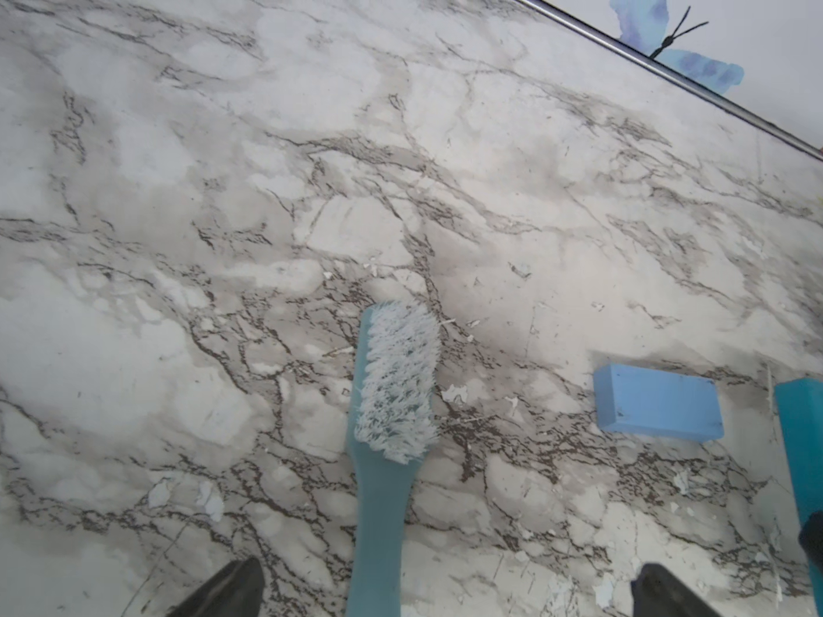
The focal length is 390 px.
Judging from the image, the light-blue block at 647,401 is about 6.3 cm long.
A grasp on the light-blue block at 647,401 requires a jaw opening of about 3.1 cm.
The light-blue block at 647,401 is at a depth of 19.1 cm.
